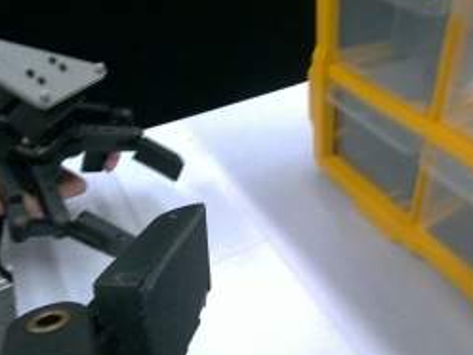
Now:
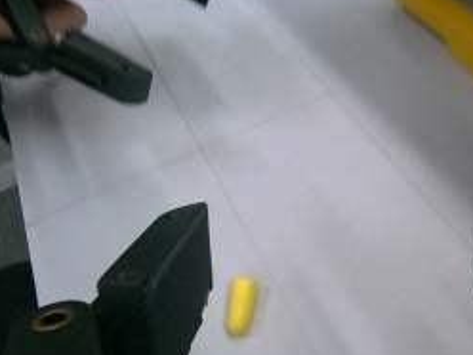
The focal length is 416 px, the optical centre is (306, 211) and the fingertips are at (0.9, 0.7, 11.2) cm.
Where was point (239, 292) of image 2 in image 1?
out of view
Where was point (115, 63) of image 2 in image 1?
[112, 233]
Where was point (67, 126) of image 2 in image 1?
[61, 264]
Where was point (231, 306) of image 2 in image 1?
out of view
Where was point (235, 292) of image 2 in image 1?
out of view
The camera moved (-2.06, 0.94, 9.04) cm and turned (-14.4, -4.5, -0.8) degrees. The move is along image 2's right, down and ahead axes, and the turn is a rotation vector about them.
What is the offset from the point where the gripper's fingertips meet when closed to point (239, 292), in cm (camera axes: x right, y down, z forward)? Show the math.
Match in image 1: out of view, so can't triangulate
Depth ≈ 18.9 cm
Right of the camera = (x − centre x) × depth / focal length = (239 − 306) × 18.9 / 416 = -3.0 cm
Down from the camera = (y − centre y) × depth / focal length = (292 − 211) × 18.9 / 416 = 3.7 cm
Offset = (right, down, depth) − fingertips = (-3.0, 3.7, 18.9) − (0.9, 0.7, 11.2) = (-3.9, 3.0, 7.7) cm
Between the fingers? no
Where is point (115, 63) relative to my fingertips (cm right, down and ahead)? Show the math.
Match in image 1: (112, 233)
Lens distortion: small
Corrected for the turn = (112, 233) rotated by (14.4, 4.5, 0.8) degrees = (148, 126)
Parallax in y = 126 − 63 = 63 px
Pixels from centre = 126 − 211 = -85 px
Depth = (focal length × move down − pixels from centre × move ahead) / parallax = (416 × 0.94 − (-85) × 9.04) / 63 = (391.04 − (-768.4)) / 63 = 1159.44 / 63 = 18.4 cm
Right of the camera = (x − centre x) × depth / focal length = (115 − 306) × 18.4 / 416 = -8.4 cm
Down from the camera = (y − centre y) × depth / focal length = (63 − 211) × 18.4 / 416 = -6.5 cm
Offset = (right, down, depth) − fingertips = (-8.4, -6.5, 18.4) − (0.9, 0.7, 11.2) = (-9.3, -7.2, 7.2) cm
Between the fingers? no
